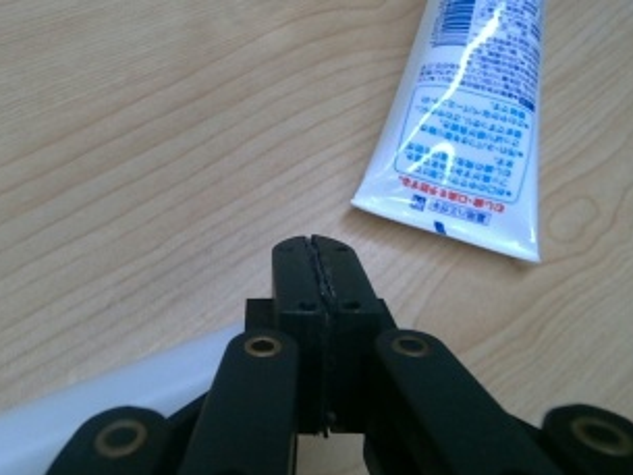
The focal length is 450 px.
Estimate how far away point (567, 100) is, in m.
0.183
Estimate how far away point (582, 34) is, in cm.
20.0
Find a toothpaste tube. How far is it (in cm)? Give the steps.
Pixel: (449, 181)
Opposite edges: (384, 128), (535, 130)
Size in pixels = √((535 - 384)² + (130 - 128)²) = 151 px
Physical size ≈ 4.9 cm
Distance from the camera = focal length · physical size / size in pixels = 450 · 4.9 / 151 = 14.6 cm
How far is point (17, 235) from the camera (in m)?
0.144
